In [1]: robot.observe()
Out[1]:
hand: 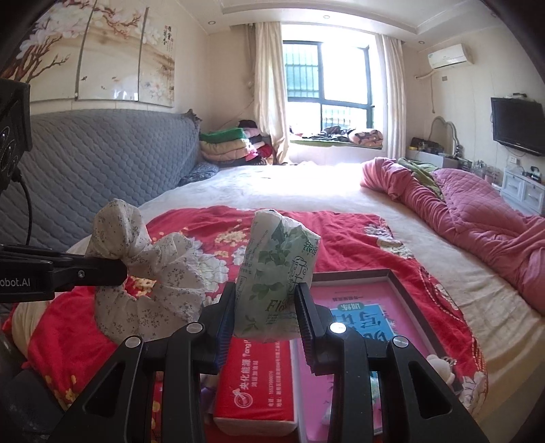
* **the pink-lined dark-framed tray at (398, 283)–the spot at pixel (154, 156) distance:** 138.3 centimetres
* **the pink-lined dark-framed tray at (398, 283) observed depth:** 34.9 centimetres
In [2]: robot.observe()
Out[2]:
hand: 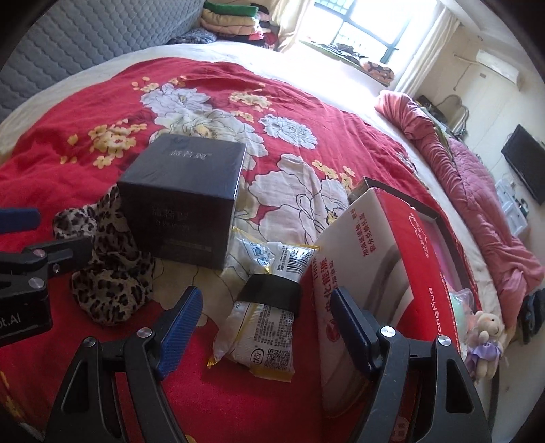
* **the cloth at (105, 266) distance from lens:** 10.9 centimetres
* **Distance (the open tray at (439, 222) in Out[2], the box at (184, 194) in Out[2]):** 42.6 centimetres
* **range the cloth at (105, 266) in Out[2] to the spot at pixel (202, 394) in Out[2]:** 10.4 centimetres
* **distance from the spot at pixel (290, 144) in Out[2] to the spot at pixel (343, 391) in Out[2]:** 30.2 centimetres
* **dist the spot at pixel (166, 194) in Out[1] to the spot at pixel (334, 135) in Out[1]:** 281.9 centimetres
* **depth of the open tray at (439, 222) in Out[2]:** 30.7 centimetres
